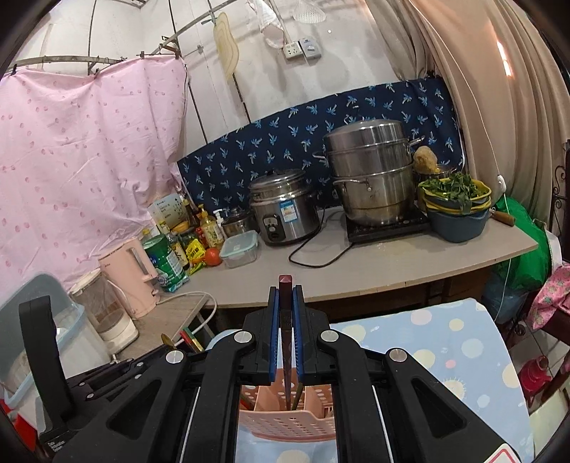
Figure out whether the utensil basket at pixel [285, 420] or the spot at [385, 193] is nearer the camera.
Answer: utensil basket at pixel [285, 420]
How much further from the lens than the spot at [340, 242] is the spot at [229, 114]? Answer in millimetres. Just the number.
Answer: 277
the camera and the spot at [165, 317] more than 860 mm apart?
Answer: Nope.
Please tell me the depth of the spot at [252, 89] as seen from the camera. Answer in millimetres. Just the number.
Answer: 944
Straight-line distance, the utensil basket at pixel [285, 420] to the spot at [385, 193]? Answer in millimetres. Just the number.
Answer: 602
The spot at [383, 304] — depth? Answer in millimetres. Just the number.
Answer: 598
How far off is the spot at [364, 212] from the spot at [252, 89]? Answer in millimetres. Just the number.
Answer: 858
